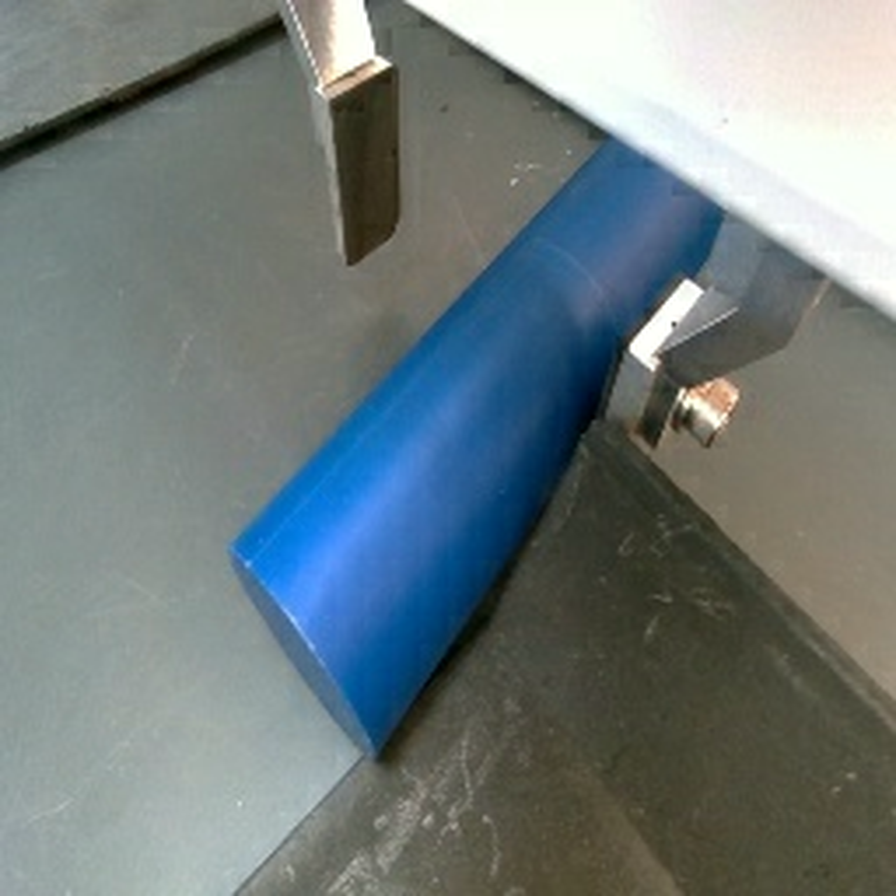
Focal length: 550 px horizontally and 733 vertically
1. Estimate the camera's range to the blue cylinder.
0.093 m
